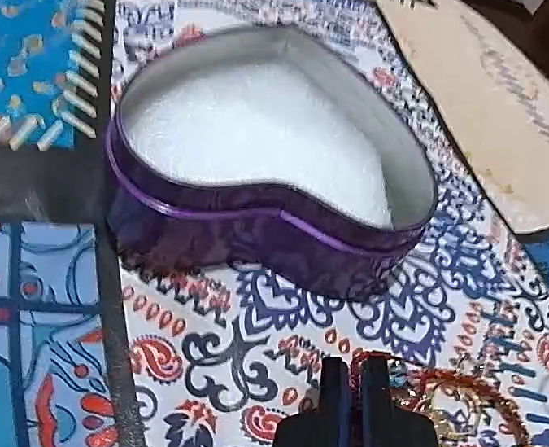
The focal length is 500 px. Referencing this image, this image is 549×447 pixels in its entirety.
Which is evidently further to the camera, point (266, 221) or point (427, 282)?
point (427, 282)

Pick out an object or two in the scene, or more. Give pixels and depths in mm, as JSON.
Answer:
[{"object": "purple heart-shaped tin", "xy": [267, 219], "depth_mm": 135}]

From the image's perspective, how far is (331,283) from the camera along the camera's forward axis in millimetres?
151

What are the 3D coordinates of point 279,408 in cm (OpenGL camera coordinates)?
(0.0, -5.0, -12.9)

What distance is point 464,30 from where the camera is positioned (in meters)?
0.352

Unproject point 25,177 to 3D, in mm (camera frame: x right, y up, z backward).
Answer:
(-83, 16, -151)

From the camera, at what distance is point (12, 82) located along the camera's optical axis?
0.170 m

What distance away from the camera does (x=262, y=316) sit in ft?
0.471

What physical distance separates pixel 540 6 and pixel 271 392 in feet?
7.726

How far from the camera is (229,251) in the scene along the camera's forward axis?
14.5cm

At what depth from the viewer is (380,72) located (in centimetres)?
26.0

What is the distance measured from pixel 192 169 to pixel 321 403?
0.243 ft

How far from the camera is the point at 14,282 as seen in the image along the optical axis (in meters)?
0.130

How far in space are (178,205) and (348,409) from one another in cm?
6.5

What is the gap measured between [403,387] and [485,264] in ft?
0.225

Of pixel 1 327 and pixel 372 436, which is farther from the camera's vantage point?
pixel 1 327

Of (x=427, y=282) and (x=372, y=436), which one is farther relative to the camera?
(x=427, y=282)

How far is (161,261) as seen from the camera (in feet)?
0.484
